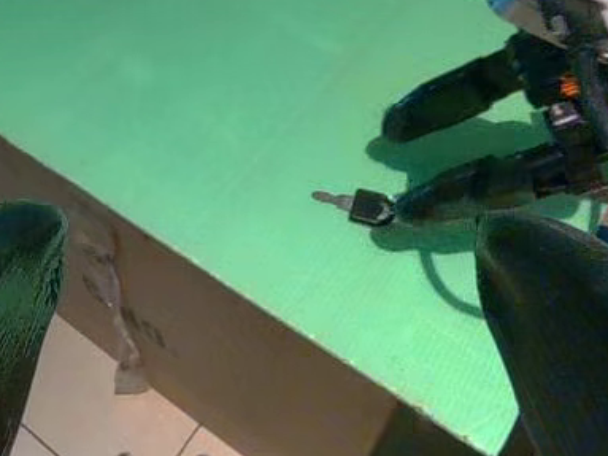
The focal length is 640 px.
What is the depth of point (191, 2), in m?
0.430
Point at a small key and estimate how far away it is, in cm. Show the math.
Position in the image: (370, 210)
Edge pixels: (313, 195), (392, 213)
Span in the image = √((392 - 313)² + (213 - 195)²) = 81 px
Physical span ≈ 4.1 cm
Depth = focal length · physical span / span in the image = 640 · 4.1 / 81 = 32.4 cm
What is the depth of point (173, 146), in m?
0.357
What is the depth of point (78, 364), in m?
0.818
